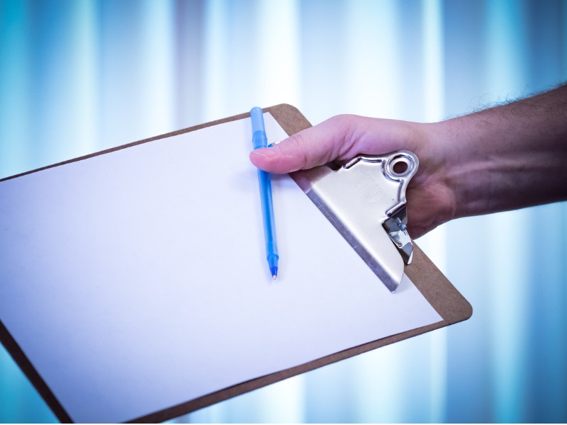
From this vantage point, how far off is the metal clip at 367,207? About 61 centimeters
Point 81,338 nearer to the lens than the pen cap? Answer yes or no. Yes
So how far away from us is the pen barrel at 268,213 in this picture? About 60 centimeters
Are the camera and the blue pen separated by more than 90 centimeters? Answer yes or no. No
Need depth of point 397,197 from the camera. About 61 centimeters
